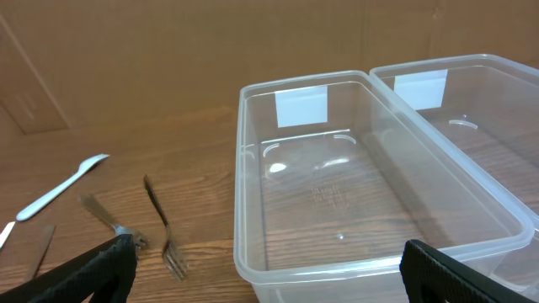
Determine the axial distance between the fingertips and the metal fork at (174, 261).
about 0.137 m
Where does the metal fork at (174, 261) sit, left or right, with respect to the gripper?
left
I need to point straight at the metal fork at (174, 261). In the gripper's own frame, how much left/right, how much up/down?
0.101 m to the left, then 0.158 m down
